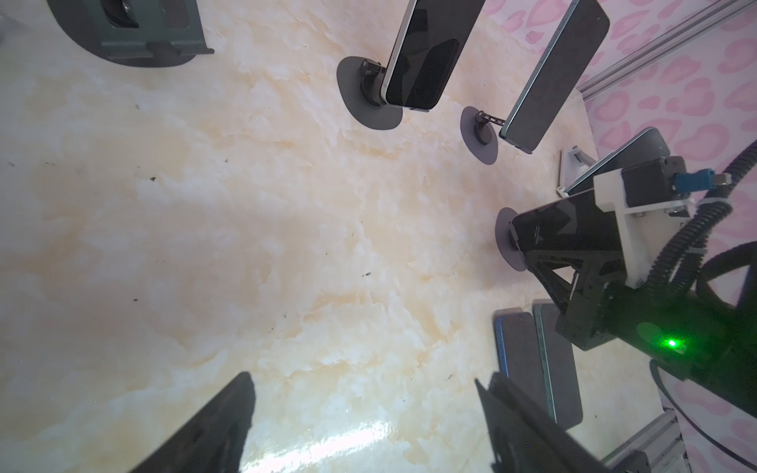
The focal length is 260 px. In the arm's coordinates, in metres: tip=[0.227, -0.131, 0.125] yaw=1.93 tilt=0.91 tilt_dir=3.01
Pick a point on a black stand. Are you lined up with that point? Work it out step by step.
Black stand: at (477, 130)
Spot straight below the gripper: (279, 357)
Offset right in the picture ≈ 0.251 m
Offset up in the picture ≈ 0.271 m
Picture right, in the arm's axes = (cos(yaw), sin(yaw)) = (cos(1.93), sin(1.93)) = (-0.352, 0.936)
Picture up, in the arm's axes = (-sin(yaw), cos(yaw)) = (-0.936, -0.352)
Move = offset right * picture right + offset up * picture up = 0.251 * (-0.352, 0.936) + 0.271 * (-0.936, -0.352) = (-0.342, 0.140) m
New position = tip + move = (0.227, -0.131) + (-0.342, 0.140) = (-0.115, 0.009) m
Distance to move = sqrt((-0.342)^2 + 0.140^2) = 0.370 m
Lined up (within 0.02 m)? 0.370 >= 0.02, so no
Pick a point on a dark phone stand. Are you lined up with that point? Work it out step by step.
Dark phone stand: at (361, 73)
Spot straight below the gripper: (279, 357)
Offset right in the picture ≈ 0.061 m
Offset up in the picture ≈ 0.270 m
Picture right, in the arm's axes = (cos(yaw), sin(yaw)) = (cos(1.93), sin(1.93)) = (-0.352, 0.936)
Picture up, in the arm's axes = (-sin(yaw), cos(yaw)) = (-0.936, -0.352)
Move = offset right * picture right + offset up * picture up = 0.061 * (-0.352, 0.936) + 0.270 * (-0.936, -0.352) = (-0.274, -0.038) m
New position = tip + move = (0.227, -0.131) + (-0.274, -0.038) = (-0.047, -0.169) m
Distance to move = sqrt((-0.274)^2 + (-0.038)^2) = 0.277 m
Lined up (within 0.02 m)? 0.277 >= 0.02, so no
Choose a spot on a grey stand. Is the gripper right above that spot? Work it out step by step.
Grey stand: at (503, 239)
Spot straight below the gripper: (279, 357)
Offset right in the picture ≈ 0.290 m
Offset up in the picture ≈ 0.125 m
Picture right, in the arm's axes = (cos(yaw), sin(yaw)) = (cos(1.93), sin(1.93)) = (-0.352, 0.936)
Picture up, in the arm's axes = (-sin(yaw), cos(yaw)) = (-0.936, -0.352)
Move = offset right * picture right + offset up * picture up = 0.290 * (-0.352, 0.936) + 0.125 * (-0.936, -0.352) = (-0.219, 0.227) m
New position = tip + move = (0.227, -0.131) + (-0.219, 0.227) = (0.008, 0.096) m
Distance to move = sqrt((-0.219)^2 + 0.227^2) = 0.315 m
Lined up (within 0.02 m)? 0.315 >= 0.02, so no
